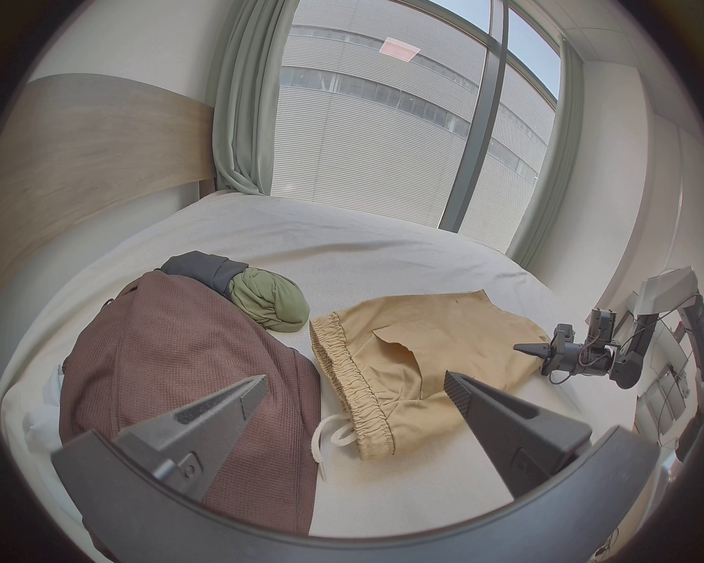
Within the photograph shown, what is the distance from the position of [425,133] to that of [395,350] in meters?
1.40

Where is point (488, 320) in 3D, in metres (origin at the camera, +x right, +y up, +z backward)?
(0.311, -0.089, -0.370)

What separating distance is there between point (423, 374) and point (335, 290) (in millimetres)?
226

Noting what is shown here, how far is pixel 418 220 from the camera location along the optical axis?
1.35m

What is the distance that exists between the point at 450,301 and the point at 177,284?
0.49m

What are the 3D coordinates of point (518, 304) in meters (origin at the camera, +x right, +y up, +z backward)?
(0.547, -0.073, -0.498)

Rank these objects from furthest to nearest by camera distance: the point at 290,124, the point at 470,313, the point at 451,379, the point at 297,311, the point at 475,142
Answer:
the point at 475,142 → the point at 290,124 → the point at 470,313 → the point at 297,311 → the point at 451,379

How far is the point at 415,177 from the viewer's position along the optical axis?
117.9 cm

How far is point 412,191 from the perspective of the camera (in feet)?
4.03

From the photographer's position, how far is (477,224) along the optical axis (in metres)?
1.33

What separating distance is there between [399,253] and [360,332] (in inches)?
16.73

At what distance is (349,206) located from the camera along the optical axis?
3.984 ft

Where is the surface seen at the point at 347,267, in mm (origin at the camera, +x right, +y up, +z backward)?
(-11, 33, -441)

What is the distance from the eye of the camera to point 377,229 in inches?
31.18

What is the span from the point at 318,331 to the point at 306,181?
1.13 meters

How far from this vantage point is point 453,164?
1156 mm

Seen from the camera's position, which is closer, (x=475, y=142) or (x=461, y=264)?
(x=461, y=264)

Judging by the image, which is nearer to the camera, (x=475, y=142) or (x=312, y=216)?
(x=312, y=216)

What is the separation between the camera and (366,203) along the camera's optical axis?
4.019ft

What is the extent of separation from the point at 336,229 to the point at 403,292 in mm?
376

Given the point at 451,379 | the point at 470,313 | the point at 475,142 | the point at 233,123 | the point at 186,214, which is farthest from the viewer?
the point at 475,142

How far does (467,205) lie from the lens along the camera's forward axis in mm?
1223
